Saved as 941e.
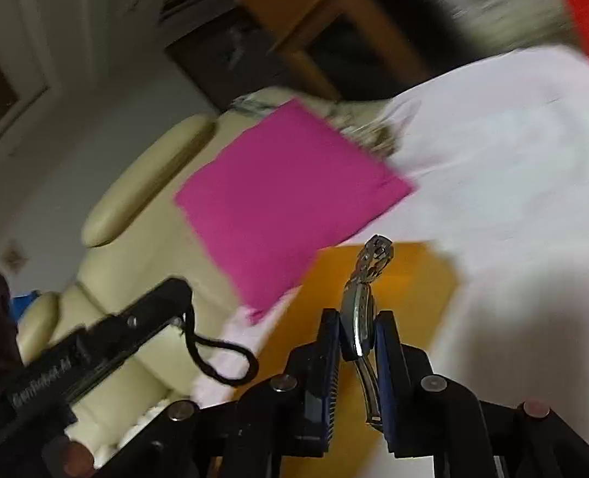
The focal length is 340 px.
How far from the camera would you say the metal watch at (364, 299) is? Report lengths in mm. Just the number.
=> 113
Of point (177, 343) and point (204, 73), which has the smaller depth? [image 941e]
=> point (177, 343)
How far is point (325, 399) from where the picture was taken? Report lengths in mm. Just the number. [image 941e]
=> 75
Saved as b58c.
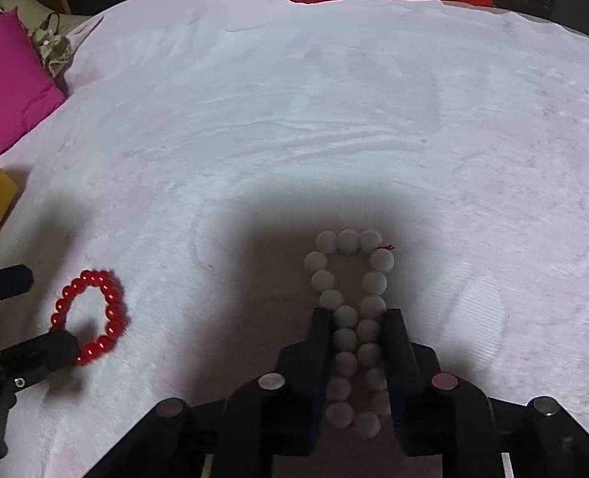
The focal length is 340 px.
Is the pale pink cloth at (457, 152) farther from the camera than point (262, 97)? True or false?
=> false
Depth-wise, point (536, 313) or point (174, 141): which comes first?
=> point (536, 313)
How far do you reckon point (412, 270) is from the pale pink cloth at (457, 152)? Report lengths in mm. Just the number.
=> 80
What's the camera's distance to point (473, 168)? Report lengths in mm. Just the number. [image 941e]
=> 458
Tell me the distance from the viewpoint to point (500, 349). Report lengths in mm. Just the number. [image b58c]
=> 108
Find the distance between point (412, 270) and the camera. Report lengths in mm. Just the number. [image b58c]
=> 134
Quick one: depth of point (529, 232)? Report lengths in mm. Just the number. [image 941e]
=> 276
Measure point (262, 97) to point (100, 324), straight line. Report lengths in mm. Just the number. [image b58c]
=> 193
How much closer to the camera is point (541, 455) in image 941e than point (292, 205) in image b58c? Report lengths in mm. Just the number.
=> 125
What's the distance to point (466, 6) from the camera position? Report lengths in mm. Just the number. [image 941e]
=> 710
